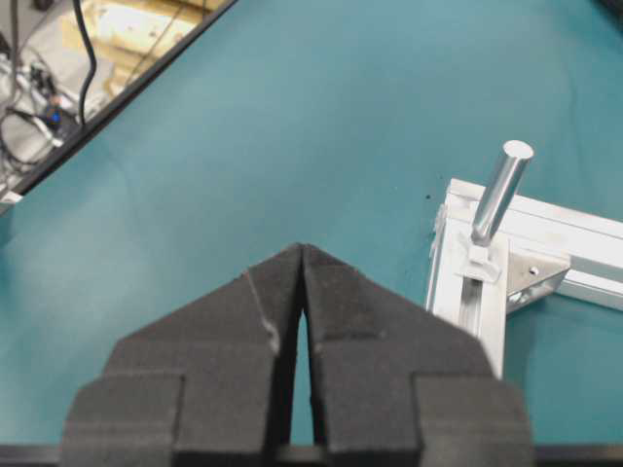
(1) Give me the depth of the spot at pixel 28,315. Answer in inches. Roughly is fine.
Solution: 10 inches from the camera.
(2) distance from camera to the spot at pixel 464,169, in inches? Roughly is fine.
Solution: I'd say 14 inches.
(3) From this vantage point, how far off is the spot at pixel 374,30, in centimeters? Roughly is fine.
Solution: Roughly 45 centimeters from the viewpoint.
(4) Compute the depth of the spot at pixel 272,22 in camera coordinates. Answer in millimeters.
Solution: 444 millimeters.
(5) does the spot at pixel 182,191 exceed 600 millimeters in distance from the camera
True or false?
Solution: False
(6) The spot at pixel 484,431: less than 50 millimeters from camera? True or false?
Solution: False
